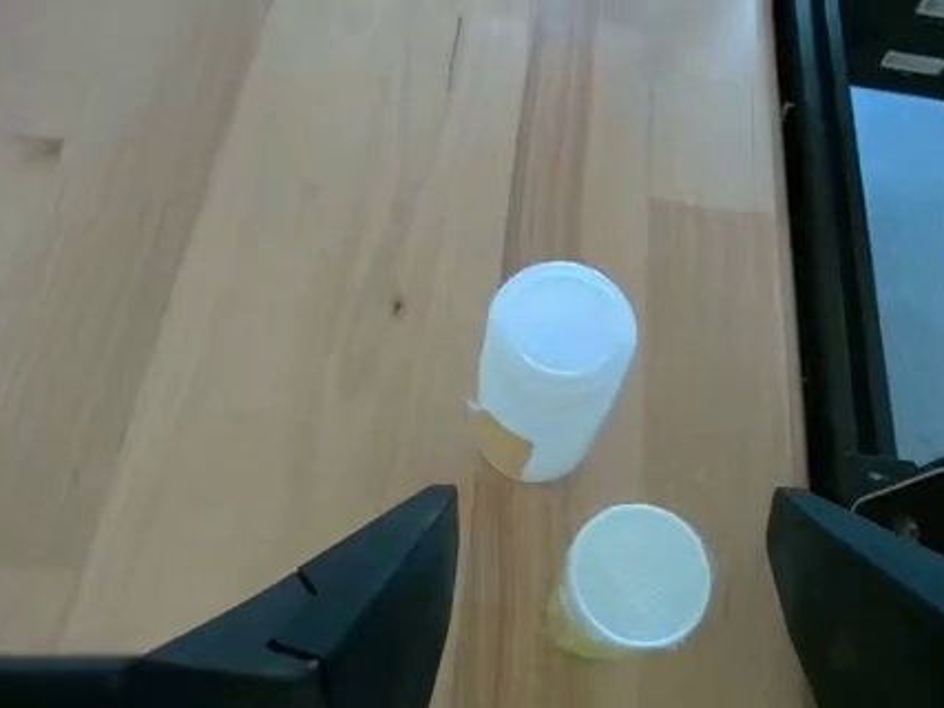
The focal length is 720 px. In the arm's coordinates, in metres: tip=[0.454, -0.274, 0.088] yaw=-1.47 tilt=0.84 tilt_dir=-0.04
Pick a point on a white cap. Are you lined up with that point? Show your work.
White cap: pixel (637, 585)
Spot straight below the gripper: (583, 569)
Error right in the image: about 0.009 m
Error up in the image: about -0.003 m
Image right, in the arm's axes = (cos(yaw), sin(yaw)) = (cos(-1.47), sin(-1.47)) = (0.101, -0.995)
Image up, in the arm's axes = (-sin(yaw), cos(yaw)) = (0.995, 0.101)
Move = error right * image right + error up * image up = 0.009 * (0.101, -0.995) + (-0.003) * (0.995, 0.101) = (-0.002, -0.009) m
New position = tip + move = (0.454, -0.274) + (-0.002, -0.009) = (0.452, -0.283) m
Length of the move = sqrt((-0.002)^2 + (-0.009)^2) = 0.009 m
Lined up (within 0.02 m)? 0.009 < 0.02, so yes
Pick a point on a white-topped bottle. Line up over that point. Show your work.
White-topped bottle: pixel (558, 341)
Spot straight below the gripper: (583, 569)
Error right in the image: about -0.005 m
Error up in the image: about 0.047 m
Image right, in the arm's axes = (cos(yaw), sin(yaw)) = (cos(-1.47), sin(-1.47)) = (0.101, -0.995)
Image up, in the arm's axes = (-sin(yaw), cos(yaw)) = (0.995, 0.101)
Move = error right * image right + error up * image up = -0.005 * (0.101, -0.995) + 0.047 * (0.995, 0.101) = (0.046, 0.010) m
New position = tip + move = (0.454, -0.274) + (0.046, 0.010) = (0.500, -0.264) m
Length of the move = sqrt(0.046^2 + 0.010^2) = 0.047 m
Already lined up (within 0.02 m)? 0.047 >= 0.02, so no
